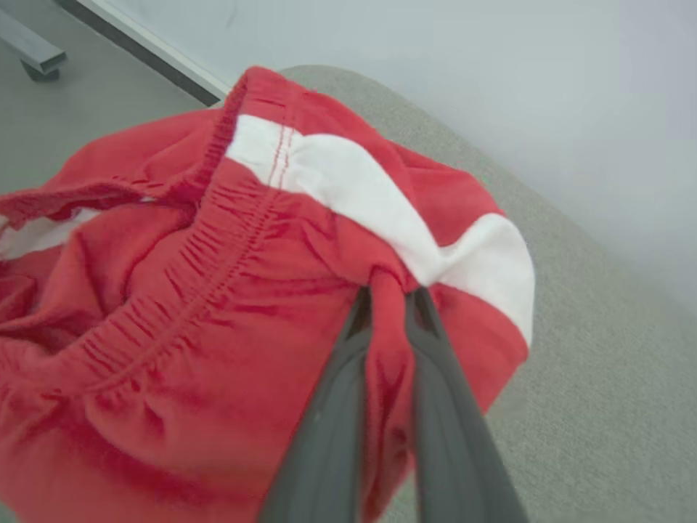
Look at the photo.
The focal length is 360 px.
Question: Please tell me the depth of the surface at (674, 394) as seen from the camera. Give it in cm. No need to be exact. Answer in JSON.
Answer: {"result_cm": 24}

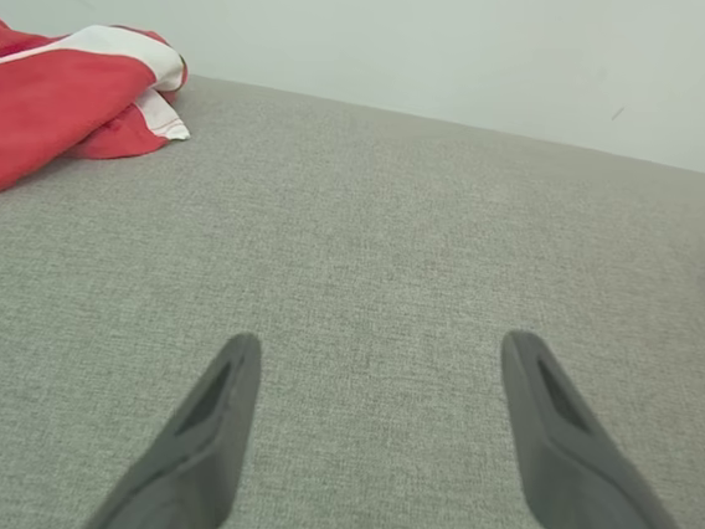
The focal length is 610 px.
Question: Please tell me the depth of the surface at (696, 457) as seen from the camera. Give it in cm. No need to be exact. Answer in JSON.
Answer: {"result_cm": 22}

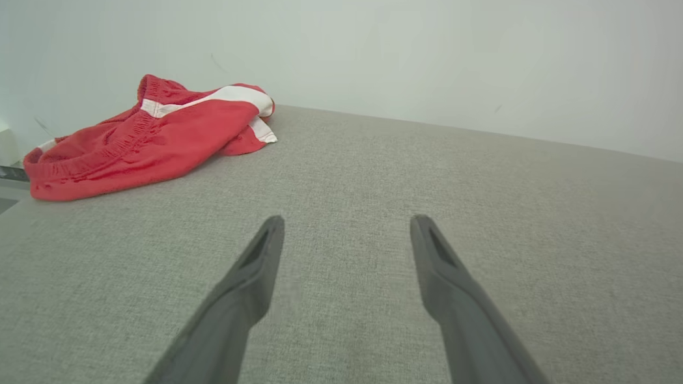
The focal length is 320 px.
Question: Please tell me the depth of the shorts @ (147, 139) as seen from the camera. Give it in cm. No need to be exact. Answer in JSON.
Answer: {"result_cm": 33}

